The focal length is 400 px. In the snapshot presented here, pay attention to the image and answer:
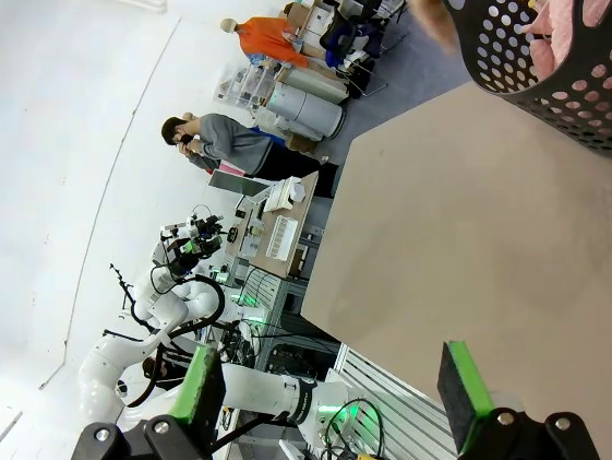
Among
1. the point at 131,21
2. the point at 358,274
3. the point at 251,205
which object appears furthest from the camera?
the point at 131,21

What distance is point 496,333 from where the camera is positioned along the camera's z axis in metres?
0.48

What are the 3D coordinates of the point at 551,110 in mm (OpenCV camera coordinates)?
(231, -115, 314)

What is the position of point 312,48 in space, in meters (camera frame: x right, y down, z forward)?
(0.057, -1.850, 3.760)

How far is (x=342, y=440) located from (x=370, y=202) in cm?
63.4

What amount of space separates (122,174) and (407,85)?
2851 mm

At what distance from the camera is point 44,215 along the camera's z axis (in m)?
3.45

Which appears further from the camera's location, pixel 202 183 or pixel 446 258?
pixel 202 183

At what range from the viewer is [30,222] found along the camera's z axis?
3396 millimetres

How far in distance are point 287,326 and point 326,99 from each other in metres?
2.73

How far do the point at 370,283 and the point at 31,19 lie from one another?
4.73 metres

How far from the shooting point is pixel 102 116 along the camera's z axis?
3615 millimetres

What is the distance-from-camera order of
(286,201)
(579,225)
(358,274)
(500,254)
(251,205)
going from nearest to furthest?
(579,225), (500,254), (358,274), (286,201), (251,205)

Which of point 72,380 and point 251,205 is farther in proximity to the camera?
point 72,380

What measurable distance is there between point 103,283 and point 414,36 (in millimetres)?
3874

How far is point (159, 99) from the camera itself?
149.92 inches

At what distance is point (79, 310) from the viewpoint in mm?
3603

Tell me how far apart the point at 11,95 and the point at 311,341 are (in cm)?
395.1

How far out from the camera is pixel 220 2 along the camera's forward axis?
3.89 metres

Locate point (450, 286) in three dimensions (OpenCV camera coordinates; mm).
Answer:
(235, 92, 613)

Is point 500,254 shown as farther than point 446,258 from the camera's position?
No

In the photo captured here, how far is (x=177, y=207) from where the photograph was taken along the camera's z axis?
153.86 inches

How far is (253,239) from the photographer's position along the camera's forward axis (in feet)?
9.43
